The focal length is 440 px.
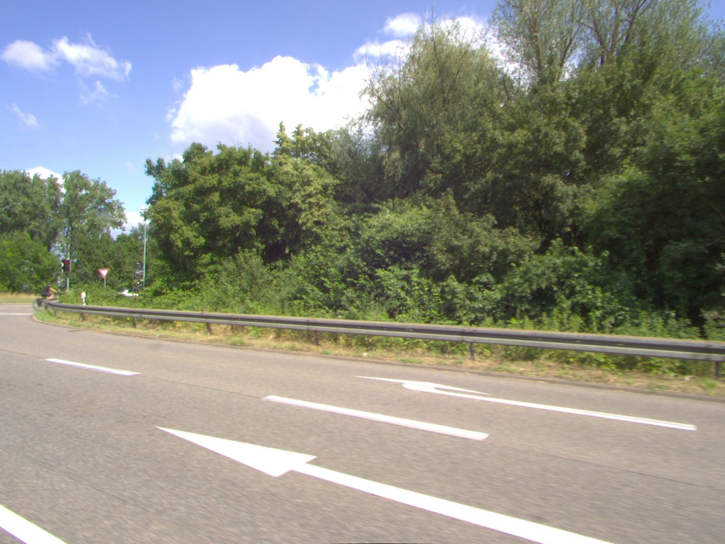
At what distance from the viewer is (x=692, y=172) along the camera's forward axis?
374 inches

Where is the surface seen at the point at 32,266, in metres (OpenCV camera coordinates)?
(-58.43, -0.97, 81.12)

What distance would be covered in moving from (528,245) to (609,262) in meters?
2.07

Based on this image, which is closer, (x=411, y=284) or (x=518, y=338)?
(x=518, y=338)

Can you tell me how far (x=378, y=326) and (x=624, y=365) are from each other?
4.95m

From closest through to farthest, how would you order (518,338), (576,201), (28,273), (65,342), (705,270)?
(518,338) → (705,270) → (65,342) → (576,201) → (28,273)

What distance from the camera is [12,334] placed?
13.8 meters

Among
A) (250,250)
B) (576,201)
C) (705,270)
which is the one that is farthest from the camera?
(250,250)

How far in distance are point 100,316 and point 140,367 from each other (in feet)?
37.2

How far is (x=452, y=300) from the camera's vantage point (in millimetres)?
12858

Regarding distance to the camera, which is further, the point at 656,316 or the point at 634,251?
the point at 634,251

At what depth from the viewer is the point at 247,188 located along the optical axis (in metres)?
25.3

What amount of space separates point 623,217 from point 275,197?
20.3 meters

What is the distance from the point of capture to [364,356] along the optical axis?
381 inches

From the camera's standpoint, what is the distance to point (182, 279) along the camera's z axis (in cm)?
2822

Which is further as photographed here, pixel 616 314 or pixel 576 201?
pixel 576 201

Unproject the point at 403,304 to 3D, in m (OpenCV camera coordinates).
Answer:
(1.29, 1.01, 14.04)

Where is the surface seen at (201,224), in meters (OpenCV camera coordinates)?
(-9.72, -2.77, 27.31)

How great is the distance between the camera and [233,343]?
465 inches

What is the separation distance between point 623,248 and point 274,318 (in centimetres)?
890

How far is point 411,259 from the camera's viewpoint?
14485mm

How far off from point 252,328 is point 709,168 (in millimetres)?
12104

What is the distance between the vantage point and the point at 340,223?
2896cm
